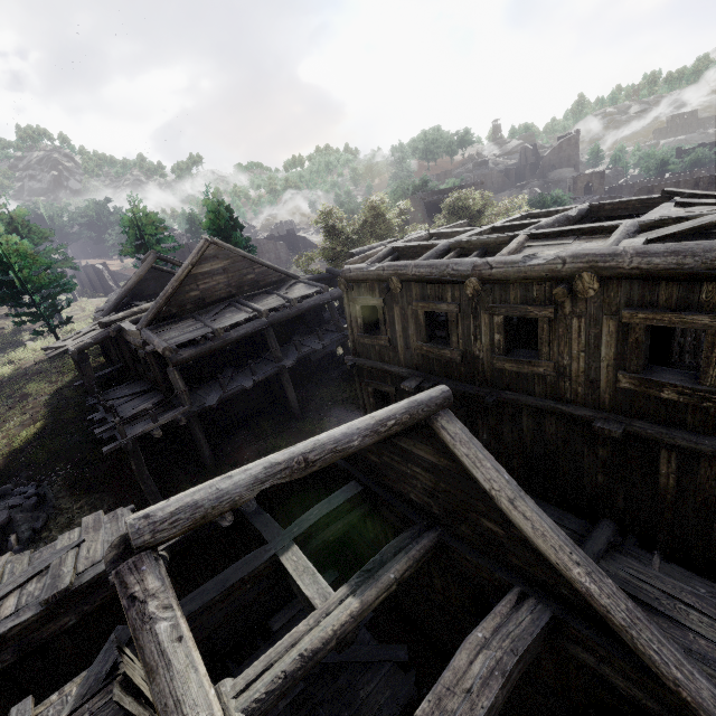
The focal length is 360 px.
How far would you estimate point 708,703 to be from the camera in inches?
160

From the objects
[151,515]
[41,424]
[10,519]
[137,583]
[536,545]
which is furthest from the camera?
[41,424]

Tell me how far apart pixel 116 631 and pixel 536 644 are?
6.73 meters

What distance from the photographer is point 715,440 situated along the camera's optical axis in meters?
5.54

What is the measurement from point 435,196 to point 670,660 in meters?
40.3

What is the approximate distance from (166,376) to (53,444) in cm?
820

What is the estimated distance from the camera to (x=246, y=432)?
17.8 m

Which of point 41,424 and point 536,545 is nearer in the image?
point 536,545

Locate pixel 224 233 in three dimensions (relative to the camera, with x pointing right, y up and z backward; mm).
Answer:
(-12755, 11901, -34156)

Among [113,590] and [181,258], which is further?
[181,258]

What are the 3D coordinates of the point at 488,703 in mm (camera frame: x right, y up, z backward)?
(1624, -4301, -4461)

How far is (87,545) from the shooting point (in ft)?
28.0

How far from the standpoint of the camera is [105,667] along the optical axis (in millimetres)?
5512

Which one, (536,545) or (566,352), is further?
(566,352)

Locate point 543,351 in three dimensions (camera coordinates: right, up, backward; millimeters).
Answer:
(3643, 121, -7043)

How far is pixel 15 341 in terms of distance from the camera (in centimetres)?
3266

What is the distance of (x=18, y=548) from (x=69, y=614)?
9392mm

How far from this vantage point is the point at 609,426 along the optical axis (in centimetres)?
639

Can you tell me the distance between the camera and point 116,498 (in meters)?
15.1

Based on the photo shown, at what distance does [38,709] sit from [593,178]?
9855cm

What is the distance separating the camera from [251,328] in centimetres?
1630

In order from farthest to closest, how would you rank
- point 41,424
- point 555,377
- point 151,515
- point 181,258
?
point 181,258
point 41,424
point 555,377
point 151,515

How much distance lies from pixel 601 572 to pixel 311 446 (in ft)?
14.3
